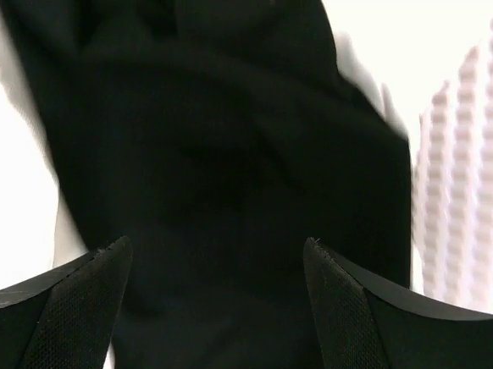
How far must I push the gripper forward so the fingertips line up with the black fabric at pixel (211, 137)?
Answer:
2.5 inches
